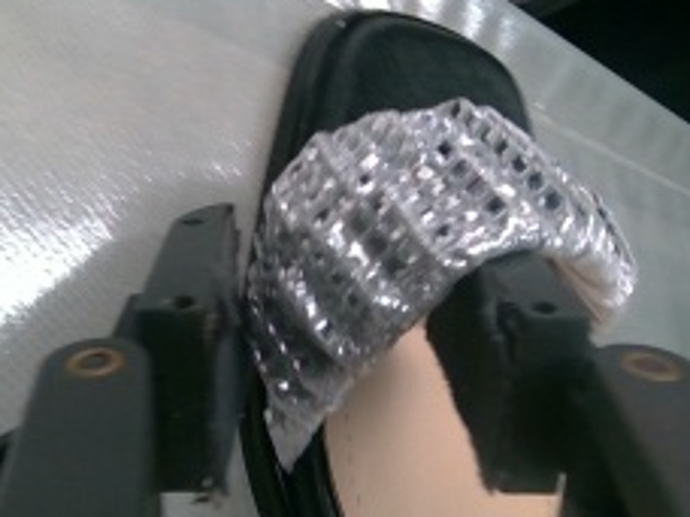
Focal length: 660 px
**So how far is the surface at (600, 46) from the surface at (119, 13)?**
1.106 metres

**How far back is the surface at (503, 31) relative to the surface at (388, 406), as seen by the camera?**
0.072 metres

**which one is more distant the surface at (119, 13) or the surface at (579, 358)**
the surface at (119, 13)

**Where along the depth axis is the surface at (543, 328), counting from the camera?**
0.074 metres

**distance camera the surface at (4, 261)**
0.090 metres

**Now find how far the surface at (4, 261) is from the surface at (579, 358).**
0.077 metres

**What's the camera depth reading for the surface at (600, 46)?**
1.079 metres

